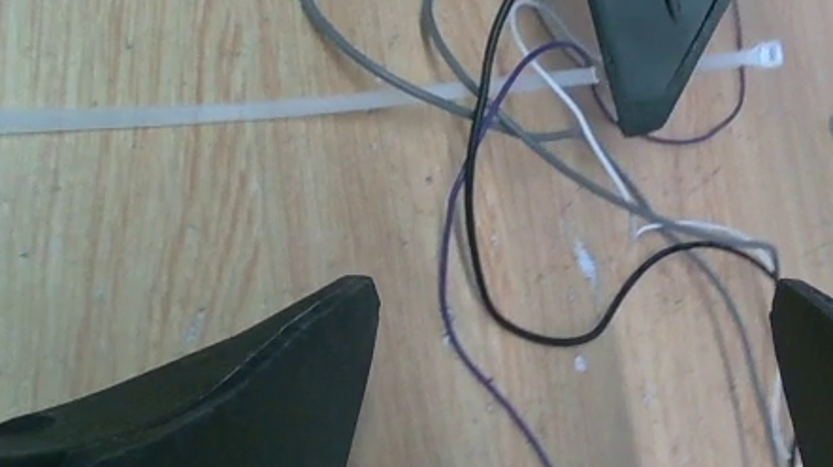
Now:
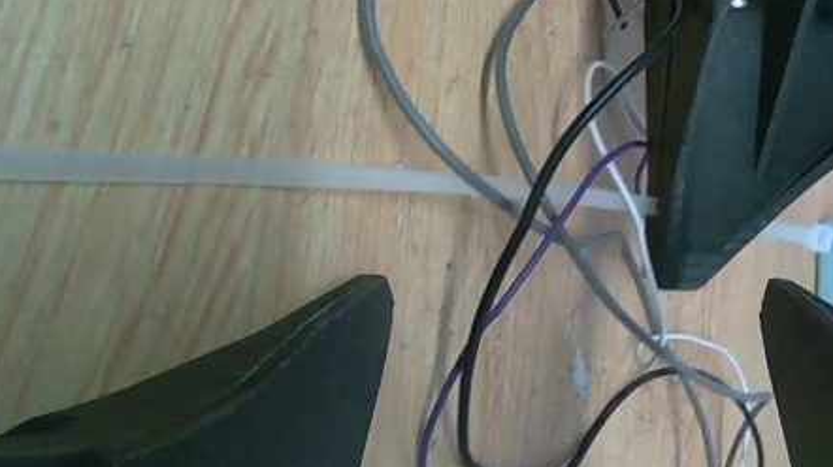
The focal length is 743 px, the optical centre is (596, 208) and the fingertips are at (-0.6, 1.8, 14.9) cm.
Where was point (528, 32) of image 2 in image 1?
out of view
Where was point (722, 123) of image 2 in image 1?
out of view
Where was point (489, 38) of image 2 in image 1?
[417, 2]
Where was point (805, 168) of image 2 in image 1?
out of view
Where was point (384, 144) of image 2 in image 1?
[345, 89]
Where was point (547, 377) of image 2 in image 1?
[551, 265]
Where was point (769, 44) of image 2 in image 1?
out of view
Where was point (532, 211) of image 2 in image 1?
[481, 111]
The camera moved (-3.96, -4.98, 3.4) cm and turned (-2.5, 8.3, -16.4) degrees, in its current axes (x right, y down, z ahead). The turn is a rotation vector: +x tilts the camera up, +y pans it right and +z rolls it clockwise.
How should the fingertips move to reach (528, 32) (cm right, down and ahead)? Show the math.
Same point in image 1: out of view, so can't triangulate
Depth by eye ~ 20.0 cm
Right of the camera = (x - centre x) * depth / focal length = (528 - 596) * 20.0 / 743 = -1.8 cm
Down from the camera = (y - centre y) * depth / focal length = (32 - 208) * 20.0 / 743 = -4.7 cm
Offset = (right, down, depth) - fingertips = (-1.8, -4.7, 20.0) - (-0.6, 1.8, 14.9) = (-1.2, -6.5, 5.1) cm
Between the fingers? no
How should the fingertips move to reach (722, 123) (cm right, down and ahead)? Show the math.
Same point in image 1: out of view, so can't triangulate
Depth by eye ~ 18.2 cm
Right of the camera = (x - centre x) * depth / focal length = (722 - 596) * 18.2 / 743 = 3.1 cm
Down from the camera = (y - centre y) * depth / focal length = (123 - 208) * 18.2 / 743 = -2.1 cm
Offset = (right, down, depth) - fingertips = (3.1, -2.1, 18.2) - (-0.6, 1.8, 14.9) = (3.7, -3.9, 3.3) cm
Between the fingers? no
